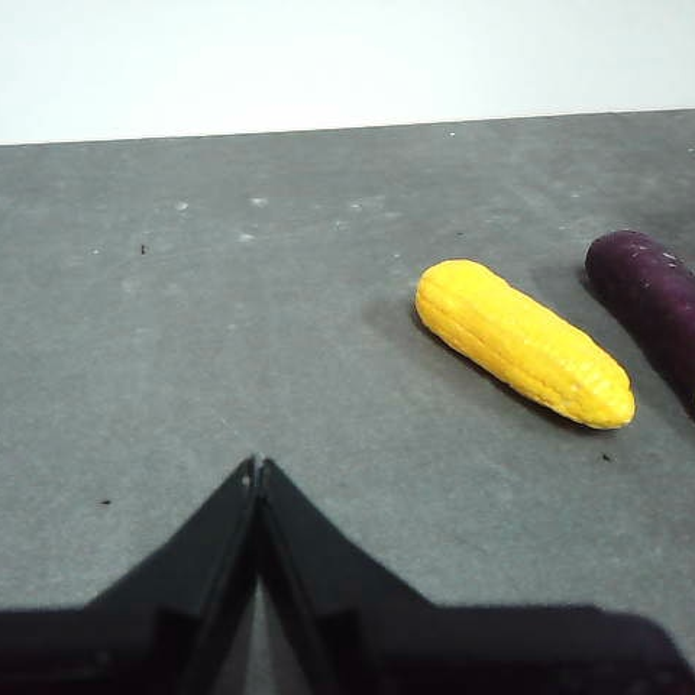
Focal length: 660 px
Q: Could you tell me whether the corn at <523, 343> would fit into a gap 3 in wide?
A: Yes
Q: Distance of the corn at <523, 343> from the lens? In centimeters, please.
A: 31 cm
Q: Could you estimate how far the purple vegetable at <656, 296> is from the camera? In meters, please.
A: 0.35 m
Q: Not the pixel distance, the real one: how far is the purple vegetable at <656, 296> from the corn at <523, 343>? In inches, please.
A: 4 in
